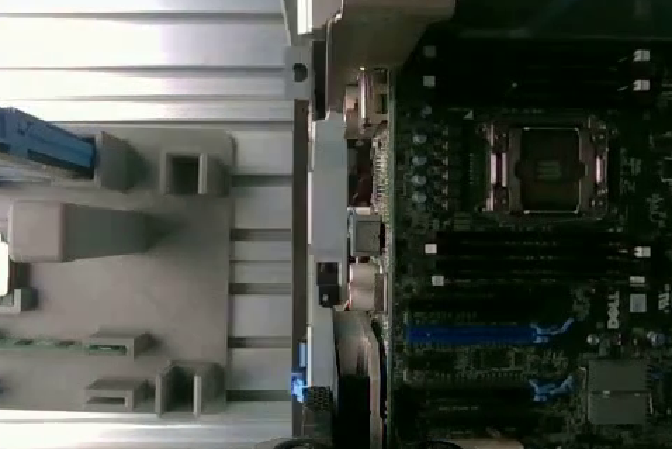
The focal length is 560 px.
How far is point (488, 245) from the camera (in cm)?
39.1
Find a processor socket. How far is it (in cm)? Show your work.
Position in the image: (547, 162)
Edges: (488, 166), (606, 166)
Apparent span = 606 - 488 = 118 px
Actual span ≈ 8.5 cm
Depth = focal length * actual span / apparent span = 560 * 8.5 / 118 = 40.3 cm
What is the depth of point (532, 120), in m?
0.391
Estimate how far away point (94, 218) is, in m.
0.310
